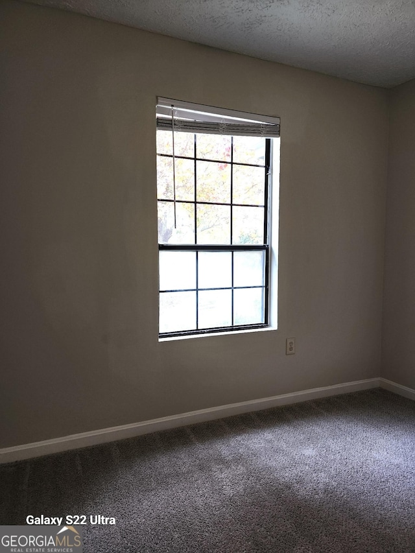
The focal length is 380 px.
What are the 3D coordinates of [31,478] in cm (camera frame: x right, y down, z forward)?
(-90, 103, 194)

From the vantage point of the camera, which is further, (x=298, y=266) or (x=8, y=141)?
(x=298, y=266)

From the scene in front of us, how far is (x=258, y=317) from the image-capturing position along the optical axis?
9.46ft

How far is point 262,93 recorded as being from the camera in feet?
8.66

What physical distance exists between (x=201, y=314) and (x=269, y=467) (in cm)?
105

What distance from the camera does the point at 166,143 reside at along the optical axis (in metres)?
2.46

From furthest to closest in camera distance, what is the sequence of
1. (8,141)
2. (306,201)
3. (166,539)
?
(306,201) > (8,141) > (166,539)

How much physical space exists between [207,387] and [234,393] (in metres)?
0.22

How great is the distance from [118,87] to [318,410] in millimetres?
2544

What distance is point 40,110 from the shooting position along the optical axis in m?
2.06

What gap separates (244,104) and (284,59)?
42cm

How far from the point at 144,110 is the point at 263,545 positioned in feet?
7.53

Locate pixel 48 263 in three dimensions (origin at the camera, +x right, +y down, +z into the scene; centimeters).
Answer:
(-89, -7, 213)

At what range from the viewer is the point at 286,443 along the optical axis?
2314mm

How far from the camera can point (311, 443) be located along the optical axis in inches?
90.8

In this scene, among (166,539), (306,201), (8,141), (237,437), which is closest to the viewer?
(166,539)

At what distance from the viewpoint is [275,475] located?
77.8 inches

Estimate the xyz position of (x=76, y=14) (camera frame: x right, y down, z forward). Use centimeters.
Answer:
(-72, -144, 209)

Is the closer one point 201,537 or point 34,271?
point 201,537

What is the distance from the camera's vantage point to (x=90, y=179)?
2.19 m

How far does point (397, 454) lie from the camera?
2.19 meters

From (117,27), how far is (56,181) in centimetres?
97

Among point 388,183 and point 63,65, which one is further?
point 388,183
